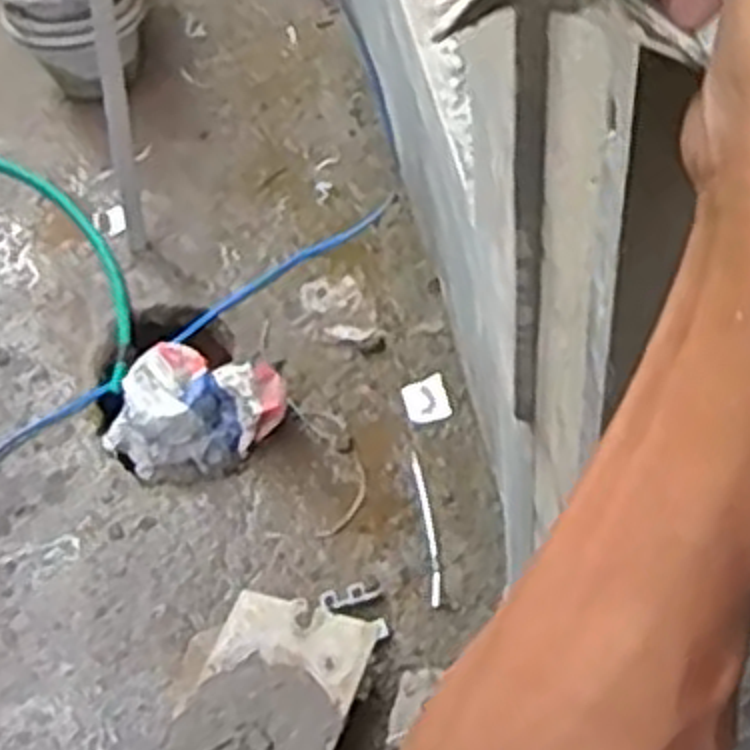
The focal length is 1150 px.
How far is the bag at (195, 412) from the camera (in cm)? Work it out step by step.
Opposite edges: (116, 415), (286, 414)
True size ≈ 25.6 cm
Size in pixels = √((286 - 116)² + (415 - 414)²) = 170 px
Distance = focal length × true size / size in pixels = 1150 × 25.6 / 170 = 173.2 cm
